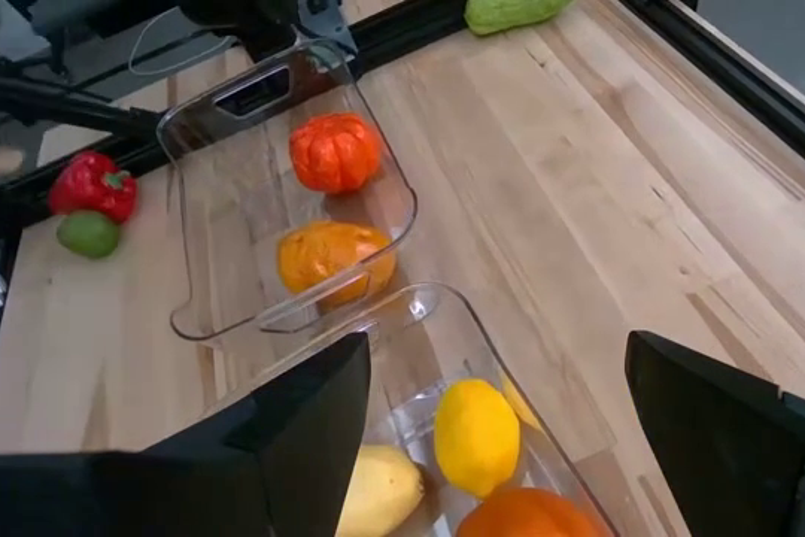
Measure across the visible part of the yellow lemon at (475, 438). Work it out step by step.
True size ≈ 4.9 cm
Edge pixels: (436, 438), (519, 438)
Size in the image = 519 - 436 = 83 px
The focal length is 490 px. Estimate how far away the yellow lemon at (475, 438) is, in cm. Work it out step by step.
Distance from the camera = focal length · true size / size in the image = 490 · 4.9 / 83 = 28.9 cm
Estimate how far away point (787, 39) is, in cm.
154.8
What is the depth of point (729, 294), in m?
0.33
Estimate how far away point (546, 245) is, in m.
0.39
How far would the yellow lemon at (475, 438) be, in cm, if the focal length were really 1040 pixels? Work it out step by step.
Distance from the camera = focal length · true size / size in the image = 1040 · 4.9 / 83 = 61.4 cm
